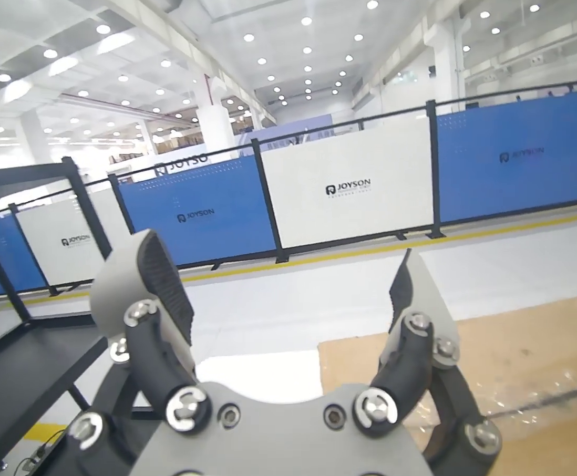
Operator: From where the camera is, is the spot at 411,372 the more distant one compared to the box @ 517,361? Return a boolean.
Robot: false
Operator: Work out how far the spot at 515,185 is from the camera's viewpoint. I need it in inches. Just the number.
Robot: 86.7
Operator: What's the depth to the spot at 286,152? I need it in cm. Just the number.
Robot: 226.4
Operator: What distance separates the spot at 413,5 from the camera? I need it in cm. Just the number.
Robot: 393.2
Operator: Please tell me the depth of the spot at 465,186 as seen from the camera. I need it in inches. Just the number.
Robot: 88.5
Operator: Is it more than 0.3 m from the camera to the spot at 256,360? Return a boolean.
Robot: true
